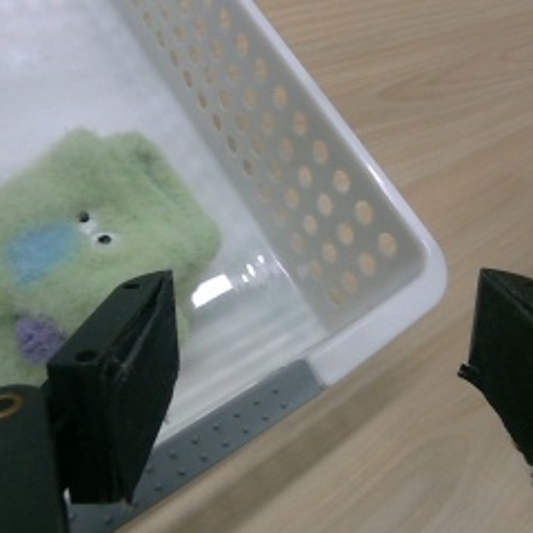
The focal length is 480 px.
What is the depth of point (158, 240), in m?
0.175
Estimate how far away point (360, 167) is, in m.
0.174
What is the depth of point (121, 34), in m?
0.278
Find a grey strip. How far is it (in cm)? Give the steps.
Pixel: (185, 456)
Edges: (181, 433), (205, 470)
Size in the image = √((205 - 181)² + (470 - 433)²) = 44 px
True size ≈ 1.0 cm
Distance from the camera = focal length × true size / size in the image = 480 × 1.0 / 44 = 10.9 cm
